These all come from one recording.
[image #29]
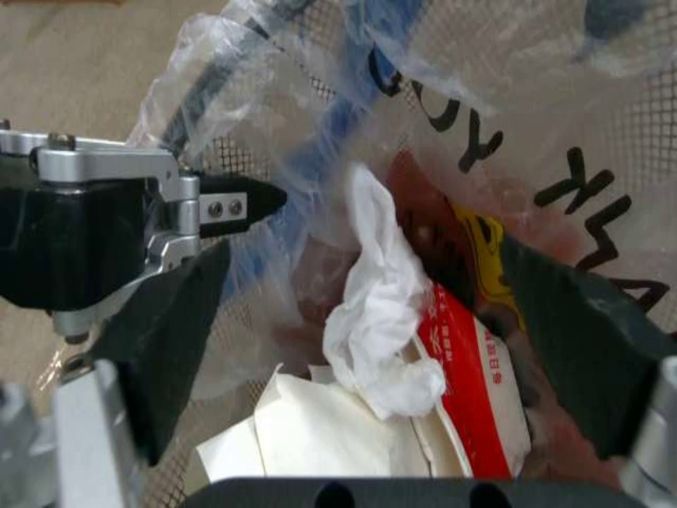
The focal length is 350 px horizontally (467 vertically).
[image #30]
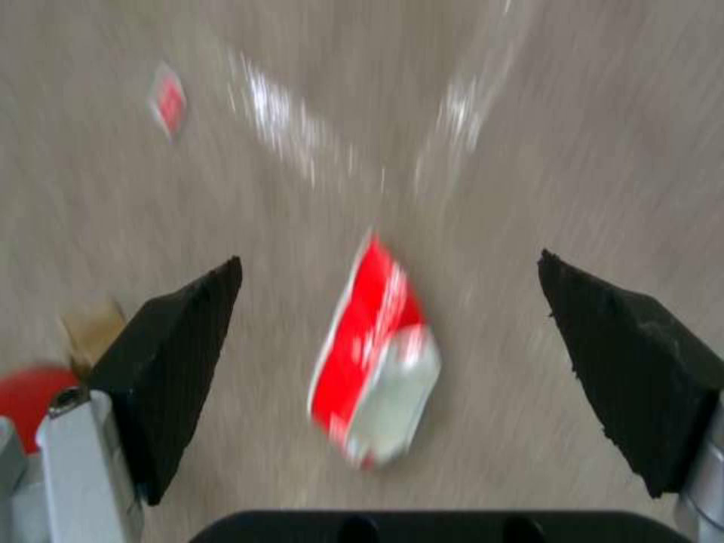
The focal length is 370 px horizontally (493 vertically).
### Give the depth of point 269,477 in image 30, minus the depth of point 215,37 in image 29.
30.3 cm

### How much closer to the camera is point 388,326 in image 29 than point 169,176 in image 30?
29.4 cm

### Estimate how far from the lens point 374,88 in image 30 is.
38.6 cm

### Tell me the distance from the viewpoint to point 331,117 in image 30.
40.7 cm

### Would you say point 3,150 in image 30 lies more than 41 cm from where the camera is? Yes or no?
yes

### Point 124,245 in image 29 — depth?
12.5 cm

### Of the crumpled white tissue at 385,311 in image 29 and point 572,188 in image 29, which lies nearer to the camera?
point 572,188 in image 29

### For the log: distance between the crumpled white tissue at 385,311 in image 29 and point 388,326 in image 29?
0.7 cm

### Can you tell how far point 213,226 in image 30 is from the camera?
47.8 cm

